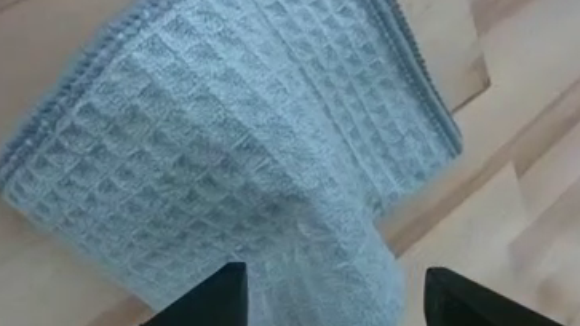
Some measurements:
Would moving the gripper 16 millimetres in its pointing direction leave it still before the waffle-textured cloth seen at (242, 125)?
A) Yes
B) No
A
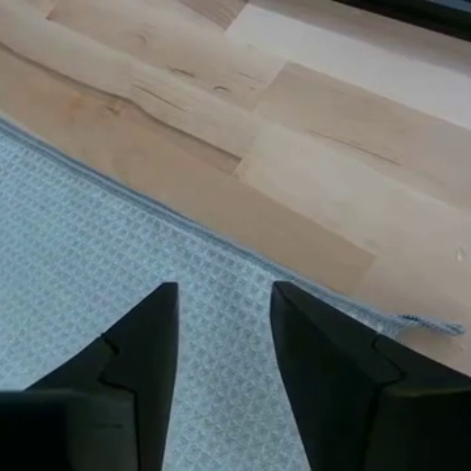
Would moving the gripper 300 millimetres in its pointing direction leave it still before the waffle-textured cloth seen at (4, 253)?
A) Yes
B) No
B
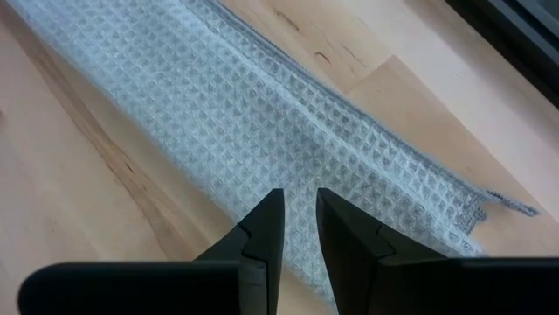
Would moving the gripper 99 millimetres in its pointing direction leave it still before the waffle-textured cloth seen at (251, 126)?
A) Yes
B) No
B
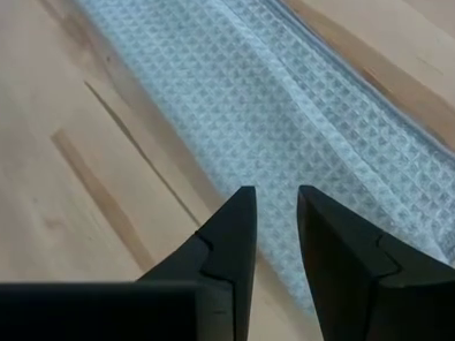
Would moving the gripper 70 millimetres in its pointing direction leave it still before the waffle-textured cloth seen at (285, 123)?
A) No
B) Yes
B
